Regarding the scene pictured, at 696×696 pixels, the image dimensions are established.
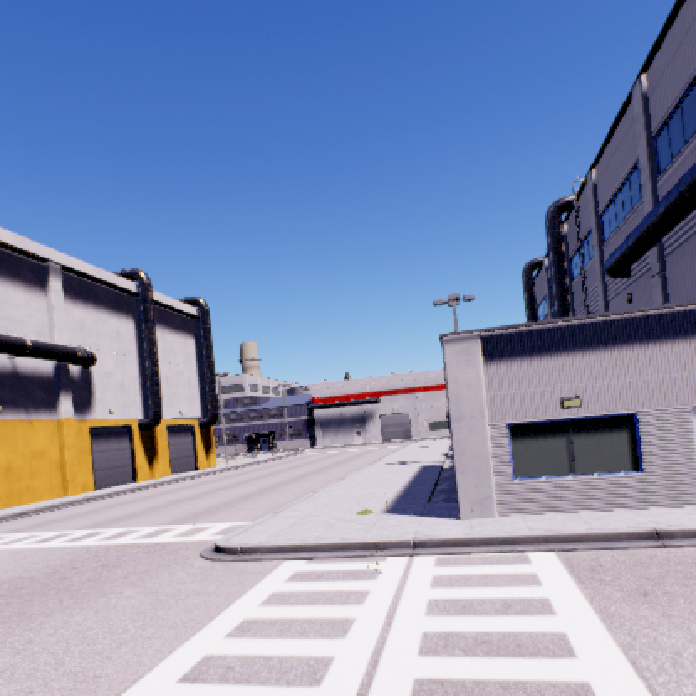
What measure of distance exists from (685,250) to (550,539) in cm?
1308

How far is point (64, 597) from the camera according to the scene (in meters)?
10.2

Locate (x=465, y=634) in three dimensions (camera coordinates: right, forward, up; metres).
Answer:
(1.60, 6.92, -3.94)

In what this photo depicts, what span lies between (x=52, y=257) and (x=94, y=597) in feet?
97.3

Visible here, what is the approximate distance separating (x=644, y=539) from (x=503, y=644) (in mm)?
6062

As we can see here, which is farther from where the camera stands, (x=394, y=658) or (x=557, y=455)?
(x=557, y=455)

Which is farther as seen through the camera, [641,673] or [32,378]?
[32,378]

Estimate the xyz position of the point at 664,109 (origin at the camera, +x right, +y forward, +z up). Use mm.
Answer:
(11044, 20759, 8085)

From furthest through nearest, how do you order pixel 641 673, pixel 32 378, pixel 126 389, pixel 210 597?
pixel 126 389 > pixel 32 378 > pixel 210 597 > pixel 641 673

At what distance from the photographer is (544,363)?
1423 cm

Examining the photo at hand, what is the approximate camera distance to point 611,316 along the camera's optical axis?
14.1m

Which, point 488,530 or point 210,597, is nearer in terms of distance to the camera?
point 210,597

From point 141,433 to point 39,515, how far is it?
53.3 ft

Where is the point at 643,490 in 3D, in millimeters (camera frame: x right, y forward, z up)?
(7326, 13329, -3638)

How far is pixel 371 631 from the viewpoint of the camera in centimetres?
727

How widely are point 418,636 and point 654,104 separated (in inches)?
861

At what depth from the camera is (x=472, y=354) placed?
47.3 ft

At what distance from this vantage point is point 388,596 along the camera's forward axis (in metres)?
8.80

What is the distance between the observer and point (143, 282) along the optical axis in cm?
4263

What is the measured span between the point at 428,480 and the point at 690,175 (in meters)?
14.4

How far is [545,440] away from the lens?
14064 millimetres

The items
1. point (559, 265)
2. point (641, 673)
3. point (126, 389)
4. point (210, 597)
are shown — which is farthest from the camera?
point (126, 389)

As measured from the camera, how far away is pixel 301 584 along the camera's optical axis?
9905 mm
